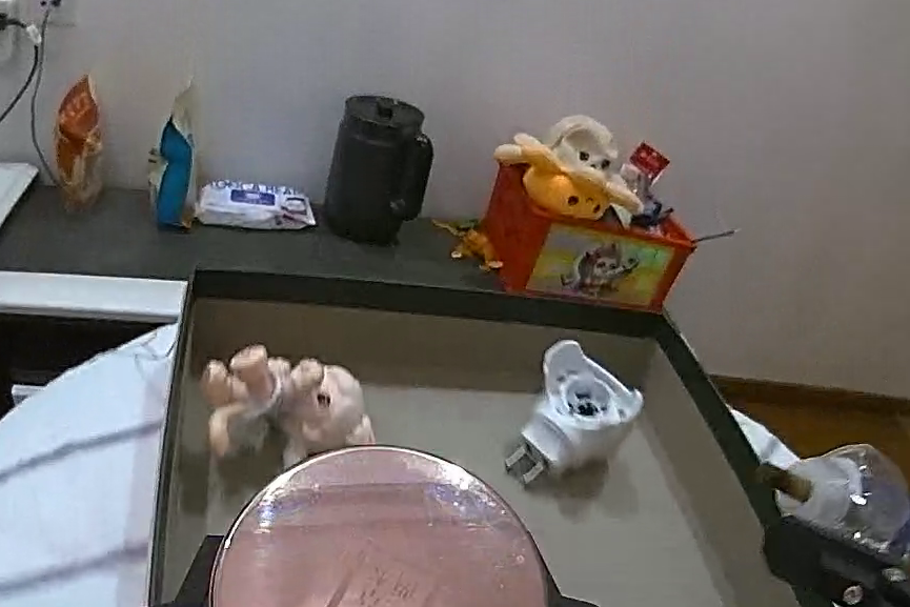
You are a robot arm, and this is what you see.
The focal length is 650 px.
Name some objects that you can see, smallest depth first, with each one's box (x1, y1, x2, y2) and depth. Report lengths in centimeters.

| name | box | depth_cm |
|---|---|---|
| pink plush toy | [201, 346, 375, 466] | 28.1 |
| orange snack bag | [55, 75, 104, 208] | 91.0 |
| black kettle | [324, 96, 432, 244] | 96.7 |
| red toy box | [481, 164, 695, 310] | 102.0 |
| white wet wipes pack | [195, 180, 316, 229] | 103.6 |

